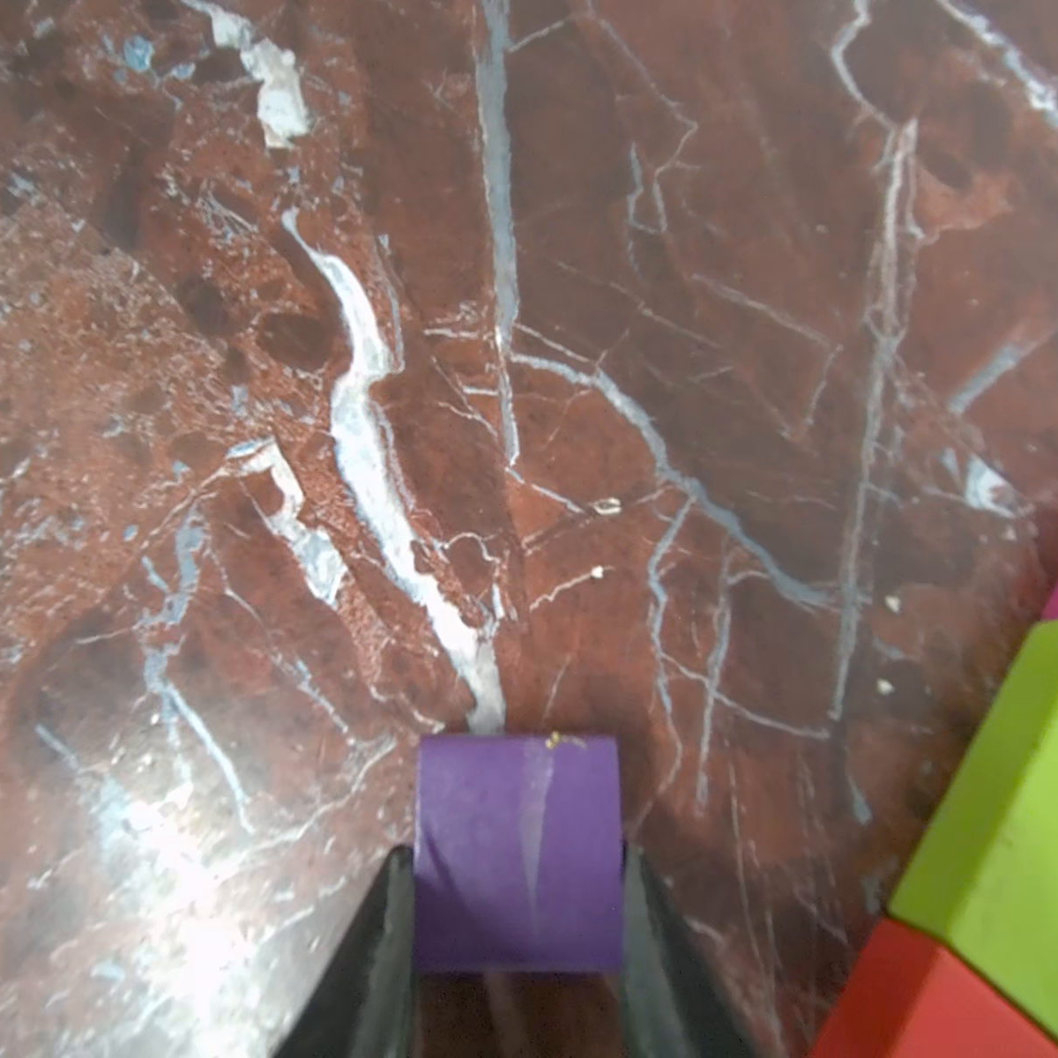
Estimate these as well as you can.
* **the purple block located at (518,802) width estimate:** 1 inch
